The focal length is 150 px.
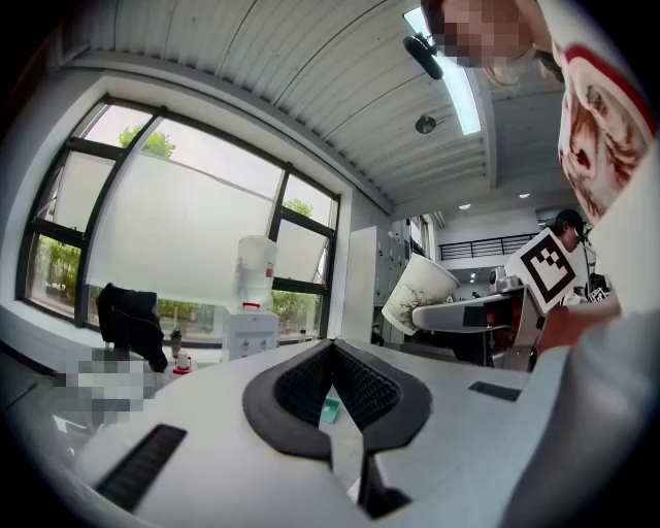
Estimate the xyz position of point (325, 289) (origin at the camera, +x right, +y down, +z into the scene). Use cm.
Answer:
(-7.9, 36.2, 206.9)

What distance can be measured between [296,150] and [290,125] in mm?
298

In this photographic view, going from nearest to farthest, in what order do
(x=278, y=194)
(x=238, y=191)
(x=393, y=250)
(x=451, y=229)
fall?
(x=238, y=191) < (x=278, y=194) < (x=393, y=250) < (x=451, y=229)

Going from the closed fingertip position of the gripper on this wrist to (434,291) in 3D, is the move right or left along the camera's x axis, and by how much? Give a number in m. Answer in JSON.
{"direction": "right", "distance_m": 0.111}

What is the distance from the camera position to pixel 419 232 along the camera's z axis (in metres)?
6.170

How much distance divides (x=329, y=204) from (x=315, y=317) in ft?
5.705

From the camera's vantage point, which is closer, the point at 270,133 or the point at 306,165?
the point at 270,133

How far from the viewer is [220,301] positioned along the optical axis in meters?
1.269

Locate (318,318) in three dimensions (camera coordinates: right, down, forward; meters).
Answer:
(-0.183, 0.779, 2.091)

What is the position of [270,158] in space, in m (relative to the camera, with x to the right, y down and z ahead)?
(-0.756, -1.306, 1.653)

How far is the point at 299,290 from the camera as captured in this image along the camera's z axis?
5.950ft

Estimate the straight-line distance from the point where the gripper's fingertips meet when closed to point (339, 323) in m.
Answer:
1.859

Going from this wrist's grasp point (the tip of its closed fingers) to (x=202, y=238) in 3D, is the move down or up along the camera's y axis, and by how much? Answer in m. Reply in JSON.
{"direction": "up", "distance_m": 0.274}

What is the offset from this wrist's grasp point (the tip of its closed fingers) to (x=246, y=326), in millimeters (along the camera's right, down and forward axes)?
(-484, 308, 668)

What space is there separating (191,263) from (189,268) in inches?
1.95

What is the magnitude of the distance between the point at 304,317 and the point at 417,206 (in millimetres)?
2718

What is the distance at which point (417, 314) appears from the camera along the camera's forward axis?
0.512 feet

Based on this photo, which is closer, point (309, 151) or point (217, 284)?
point (217, 284)

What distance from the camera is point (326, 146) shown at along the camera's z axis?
175.3cm

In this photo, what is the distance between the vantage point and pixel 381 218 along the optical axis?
2.815 meters

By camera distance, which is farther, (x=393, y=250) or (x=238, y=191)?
(x=393, y=250)

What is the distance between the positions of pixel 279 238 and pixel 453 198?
273.7 centimetres

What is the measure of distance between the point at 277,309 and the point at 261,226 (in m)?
0.975

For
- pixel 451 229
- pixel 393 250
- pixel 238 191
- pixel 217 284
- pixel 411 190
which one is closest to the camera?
pixel 217 284

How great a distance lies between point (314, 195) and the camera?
86.36 inches

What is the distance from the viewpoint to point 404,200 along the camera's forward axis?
282.6cm

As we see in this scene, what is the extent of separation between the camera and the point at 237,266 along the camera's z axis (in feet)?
2.910
